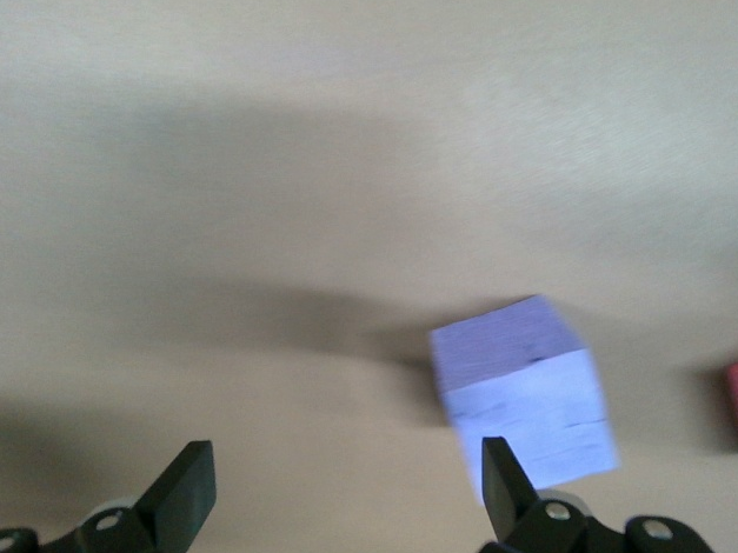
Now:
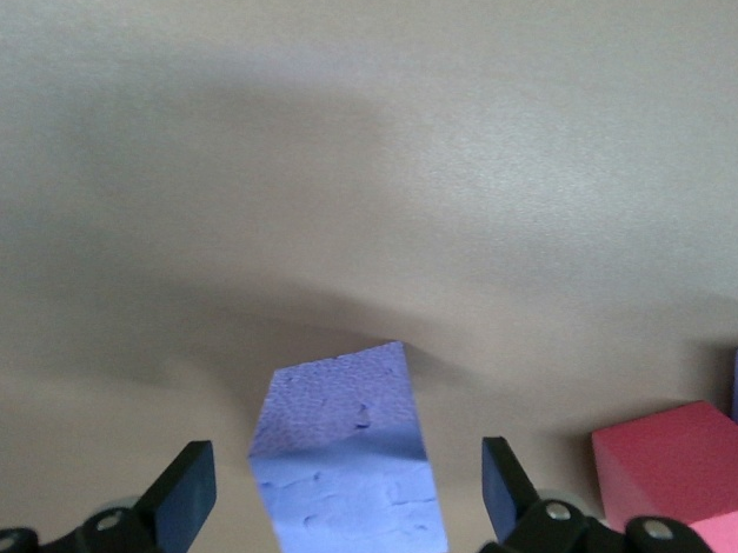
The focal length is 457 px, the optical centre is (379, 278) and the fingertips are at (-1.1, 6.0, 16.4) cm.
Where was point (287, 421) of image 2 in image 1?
[465, 364]
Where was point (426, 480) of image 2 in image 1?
[595, 403]
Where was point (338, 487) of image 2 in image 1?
[519, 414]
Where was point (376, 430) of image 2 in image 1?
[546, 362]
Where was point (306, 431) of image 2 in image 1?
[485, 369]
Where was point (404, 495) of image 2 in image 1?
[576, 418]
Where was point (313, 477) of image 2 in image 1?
[497, 406]
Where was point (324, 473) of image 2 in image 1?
[506, 402]
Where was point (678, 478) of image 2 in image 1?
out of view
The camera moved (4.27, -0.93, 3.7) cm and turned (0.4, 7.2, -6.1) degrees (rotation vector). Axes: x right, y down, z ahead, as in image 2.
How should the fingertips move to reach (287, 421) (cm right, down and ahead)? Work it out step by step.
Match in image 1: (465, 364)
Lens distortion: small
With the camera's turn undone = (465, 364) rotated by (-0.4, -7.2, 6.1) degrees = (397, 372)
Parallax in x = 397 - 287 = 110 px
Pixels from centre = 397 - 379 = 18 px
Depth = (focal length × move right - pixels from centre × move ahead) / parallax = (457 × 4.27 - 18 × 3.7) / 110 = (1951.39 - 66.6) / 110 = 1884.79 / 110 = 17.1 cm
Right of the camera = (x - centre x) × depth / focal length = (287 - 379) × 17.1 / 457 = -3.4 cm
Down from the camera = (y - centre y) × depth / focal length = (421 - 278) × 17.1 / 457 = 5.4 cm
Offset = (right, down, depth) - fingertips = (-3.4, 5.4, 17.1) - (-1.1, 6.0, 16.4) = (-2.3, -0.6, 0.7) cm
Between the fingers? maybe
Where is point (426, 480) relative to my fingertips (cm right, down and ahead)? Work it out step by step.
Match in image 1: (595, 403)
Lens distortion: small
With the camera's turn undone = (595, 403) rotated by (-0.4, -7.2, 6.1) degrees = (515, 419)
Parallax in x = 515 - 426 = 89 px
Pixels from centre = 515 - 379 = 136 px
Depth = (focal length × move right - pixels from centre × move ahead) / parallax = (457 × 4.27 - 136 × 3.7) / 89 = (1951.39 - 503.2) / 89 = 1448.19 / 89 = 16.3 cm
Right of the camera = (x - centre x) × depth / focal length = (426 - 379) × 16.3 / 457 = 1.7 cm
Down from the camera = (y - centre y) × depth / focal length = (480 - 278) × 16.3 / 457 = 7.2 cm
Offset = (right, down, depth) - fingertips = (1.7, 7.2, 16.3) - (-1.1, 6.0, 16.4) = (2.8, 1.2, -0.1) cm
Between the fingers? maybe
